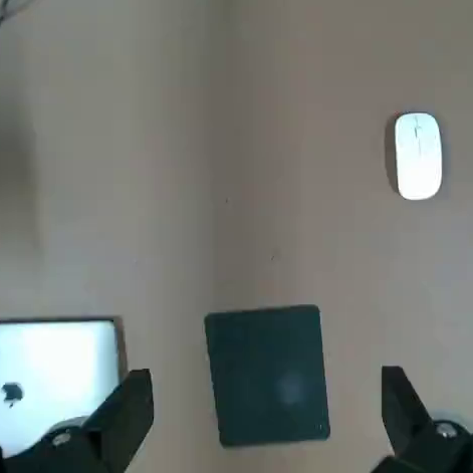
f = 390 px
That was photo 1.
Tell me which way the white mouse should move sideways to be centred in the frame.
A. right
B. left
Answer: B
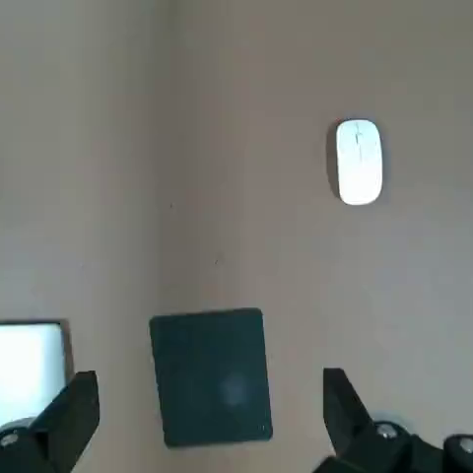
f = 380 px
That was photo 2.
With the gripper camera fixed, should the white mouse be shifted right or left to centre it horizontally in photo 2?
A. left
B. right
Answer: A
